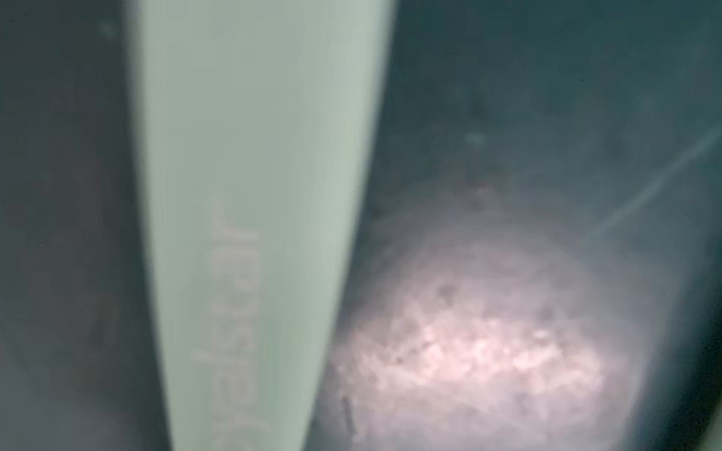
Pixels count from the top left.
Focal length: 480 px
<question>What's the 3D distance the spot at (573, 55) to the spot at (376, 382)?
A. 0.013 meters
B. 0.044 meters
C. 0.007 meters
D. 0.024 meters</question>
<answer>B</answer>
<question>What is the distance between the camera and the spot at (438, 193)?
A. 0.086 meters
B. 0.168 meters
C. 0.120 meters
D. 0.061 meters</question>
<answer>D</answer>
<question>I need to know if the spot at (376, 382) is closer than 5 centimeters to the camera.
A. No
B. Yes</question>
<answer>A</answer>
